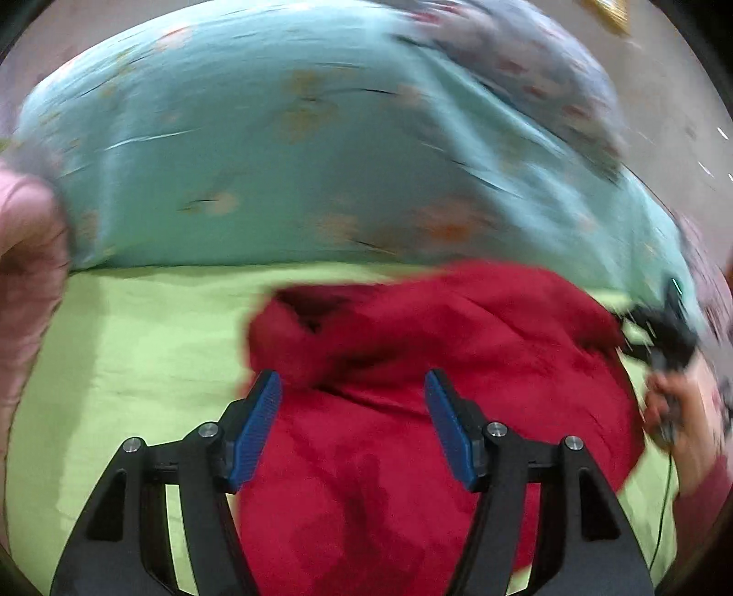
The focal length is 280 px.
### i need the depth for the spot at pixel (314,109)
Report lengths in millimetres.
234 mm

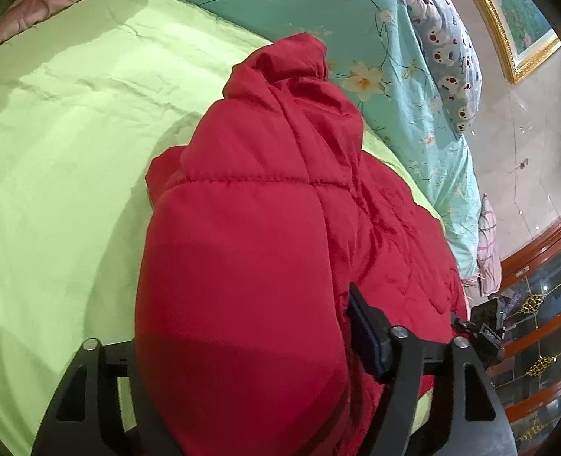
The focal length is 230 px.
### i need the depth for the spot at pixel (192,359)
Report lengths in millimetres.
57 mm

